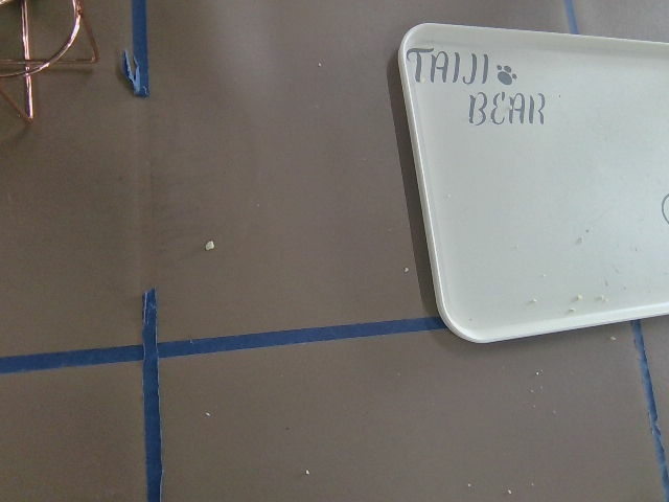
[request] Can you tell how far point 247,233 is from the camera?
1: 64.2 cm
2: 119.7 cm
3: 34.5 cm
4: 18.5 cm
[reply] 3: 34.5 cm
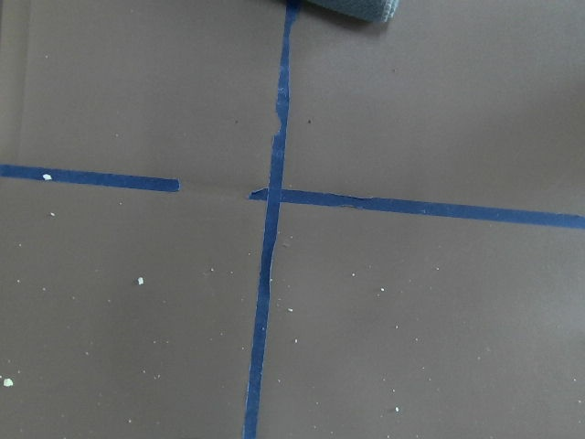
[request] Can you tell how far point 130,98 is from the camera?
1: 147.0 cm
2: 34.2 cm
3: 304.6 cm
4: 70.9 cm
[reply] 2: 34.2 cm
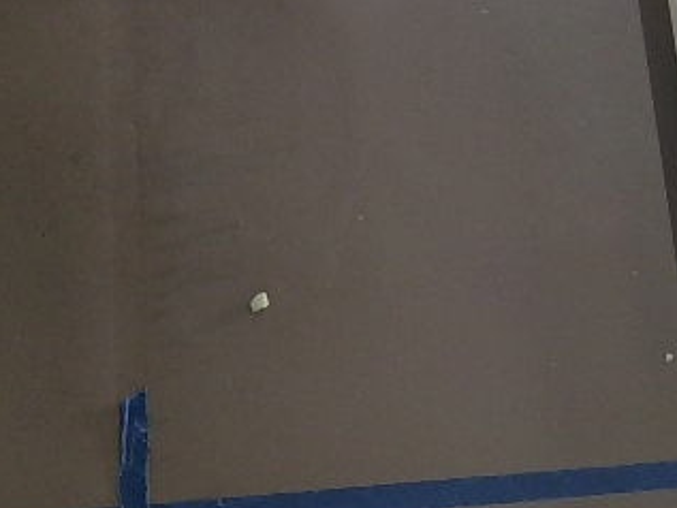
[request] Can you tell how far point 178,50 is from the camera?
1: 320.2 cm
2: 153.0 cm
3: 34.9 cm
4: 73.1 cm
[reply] 3: 34.9 cm
